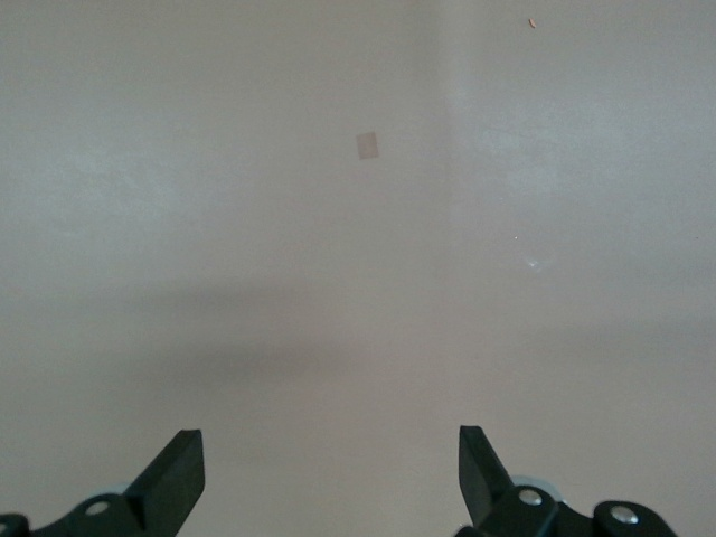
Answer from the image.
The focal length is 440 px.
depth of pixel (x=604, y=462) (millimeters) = 557
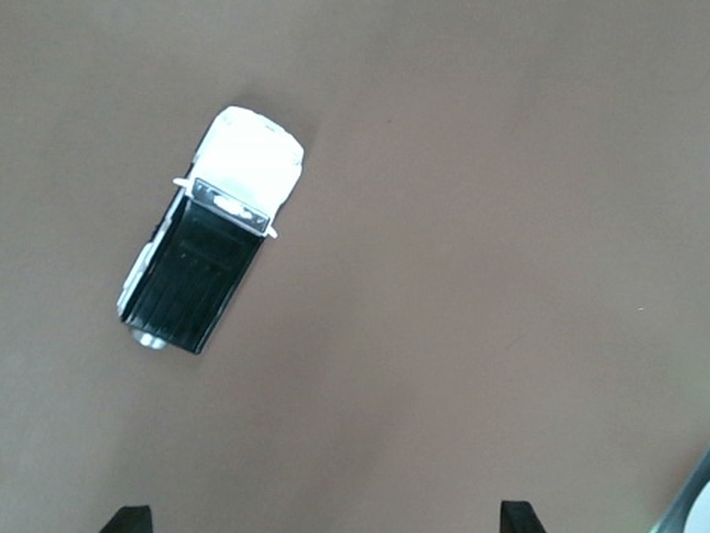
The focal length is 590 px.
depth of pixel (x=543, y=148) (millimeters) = 371
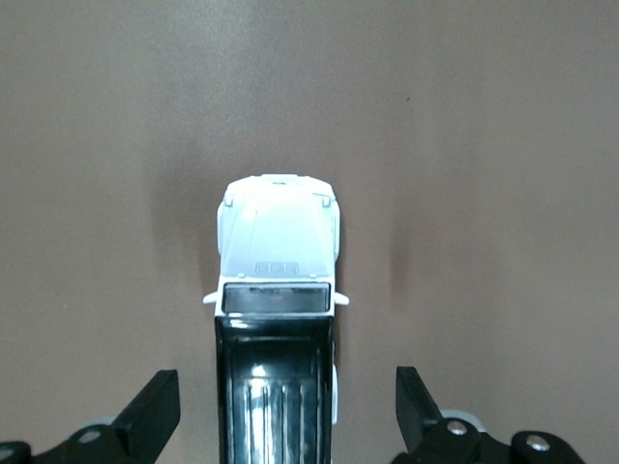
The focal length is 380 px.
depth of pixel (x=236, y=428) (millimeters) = 140
